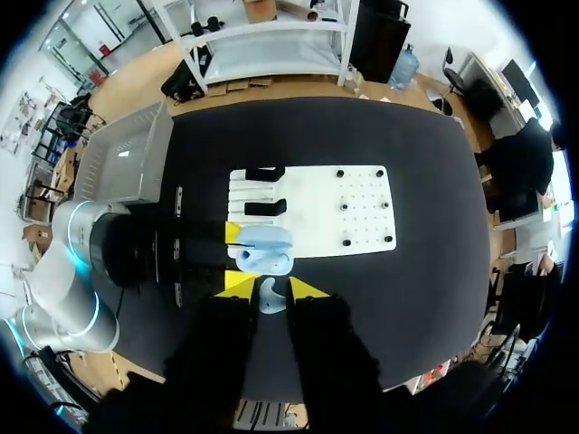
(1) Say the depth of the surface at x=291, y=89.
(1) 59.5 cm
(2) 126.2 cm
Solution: 2
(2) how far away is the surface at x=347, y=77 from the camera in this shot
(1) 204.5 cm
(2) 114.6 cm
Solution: 2
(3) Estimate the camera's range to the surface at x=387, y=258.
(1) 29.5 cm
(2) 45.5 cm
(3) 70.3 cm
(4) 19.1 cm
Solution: 1
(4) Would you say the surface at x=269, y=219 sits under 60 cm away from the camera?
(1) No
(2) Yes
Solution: 2
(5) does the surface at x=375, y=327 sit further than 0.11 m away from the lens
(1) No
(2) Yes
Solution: 2
